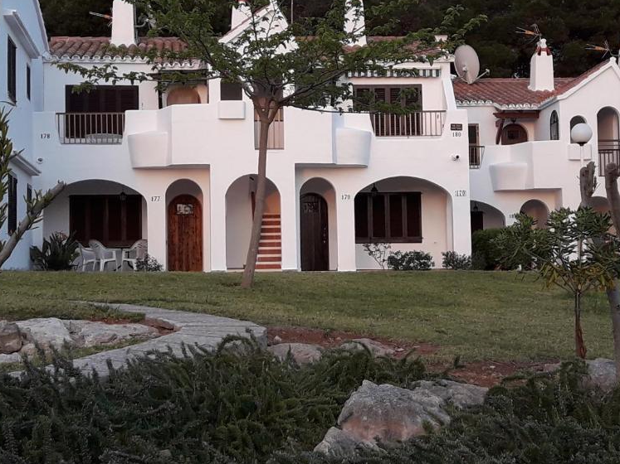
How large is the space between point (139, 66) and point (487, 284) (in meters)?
11.7

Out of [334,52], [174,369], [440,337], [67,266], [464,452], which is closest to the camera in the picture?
[464,452]

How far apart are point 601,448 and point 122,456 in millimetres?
2781

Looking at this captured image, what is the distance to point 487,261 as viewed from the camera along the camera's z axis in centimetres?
2518

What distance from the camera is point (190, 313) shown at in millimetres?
11570

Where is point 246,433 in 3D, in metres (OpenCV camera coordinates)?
(-0.40, 1.26, 5.86)

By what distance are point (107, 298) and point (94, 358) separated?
18.3ft

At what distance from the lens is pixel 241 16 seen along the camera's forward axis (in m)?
26.6

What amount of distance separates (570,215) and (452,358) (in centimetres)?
196

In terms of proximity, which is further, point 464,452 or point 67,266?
point 67,266

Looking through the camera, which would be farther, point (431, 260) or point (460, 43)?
point (431, 260)

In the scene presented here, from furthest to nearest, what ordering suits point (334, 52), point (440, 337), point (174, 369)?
1. point (334, 52)
2. point (440, 337)
3. point (174, 369)

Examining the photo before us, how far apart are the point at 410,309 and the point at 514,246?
6.09m

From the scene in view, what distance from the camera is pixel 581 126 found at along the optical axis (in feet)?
70.7

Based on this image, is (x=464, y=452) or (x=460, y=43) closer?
(x=464, y=452)

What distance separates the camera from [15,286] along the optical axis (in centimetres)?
1444

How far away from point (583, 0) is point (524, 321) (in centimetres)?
2908

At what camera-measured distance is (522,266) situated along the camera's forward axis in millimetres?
9105

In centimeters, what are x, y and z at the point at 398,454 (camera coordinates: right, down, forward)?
(49, 124, 521)

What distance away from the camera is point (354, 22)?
16660 mm

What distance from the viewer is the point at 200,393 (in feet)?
20.4

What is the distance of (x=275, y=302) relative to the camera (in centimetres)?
1405

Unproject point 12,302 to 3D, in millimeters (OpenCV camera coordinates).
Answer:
(-3736, 881, 11782)
